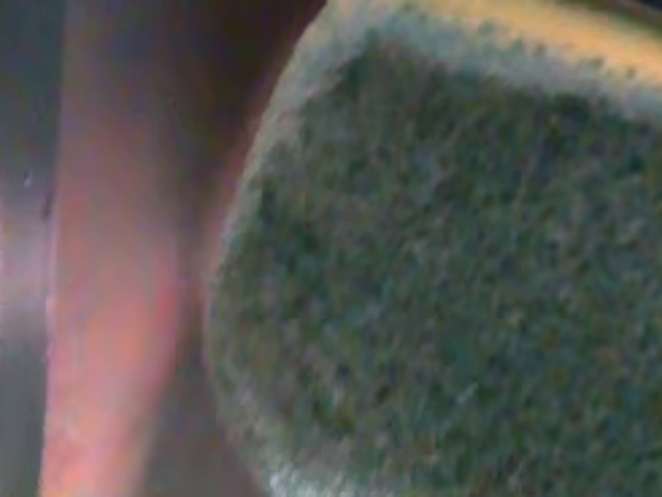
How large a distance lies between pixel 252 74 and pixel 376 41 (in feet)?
0.098

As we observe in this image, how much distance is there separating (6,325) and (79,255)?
0.043 feet

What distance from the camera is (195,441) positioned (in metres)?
0.112

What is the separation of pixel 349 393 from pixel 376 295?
10 millimetres

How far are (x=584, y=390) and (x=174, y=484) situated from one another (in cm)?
6.2

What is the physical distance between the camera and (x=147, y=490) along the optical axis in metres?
0.116

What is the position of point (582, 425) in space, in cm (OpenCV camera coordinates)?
(2.1, 1.5, 7.1)

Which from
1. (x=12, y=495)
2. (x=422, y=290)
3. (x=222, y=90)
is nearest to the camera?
(x=422, y=290)

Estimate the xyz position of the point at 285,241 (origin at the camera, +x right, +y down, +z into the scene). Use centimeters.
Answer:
(-0.3, 0.0, 7.4)

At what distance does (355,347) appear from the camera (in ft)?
0.249

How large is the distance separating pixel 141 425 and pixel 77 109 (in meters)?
0.038

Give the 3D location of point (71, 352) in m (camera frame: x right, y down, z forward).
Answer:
(-0.029, 0.012, 0.110)

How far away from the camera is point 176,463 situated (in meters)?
0.113

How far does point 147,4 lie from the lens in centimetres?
9.3

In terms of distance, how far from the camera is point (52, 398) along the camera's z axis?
11.3cm

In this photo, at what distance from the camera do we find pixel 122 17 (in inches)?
3.71

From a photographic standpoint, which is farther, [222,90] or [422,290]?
[222,90]

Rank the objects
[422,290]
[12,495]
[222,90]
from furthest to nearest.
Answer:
[12,495], [222,90], [422,290]

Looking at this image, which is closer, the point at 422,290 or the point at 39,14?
the point at 422,290

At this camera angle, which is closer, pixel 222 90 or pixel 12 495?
pixel 222 90

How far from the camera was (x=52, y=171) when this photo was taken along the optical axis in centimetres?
10.2

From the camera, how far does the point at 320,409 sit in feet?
0.264
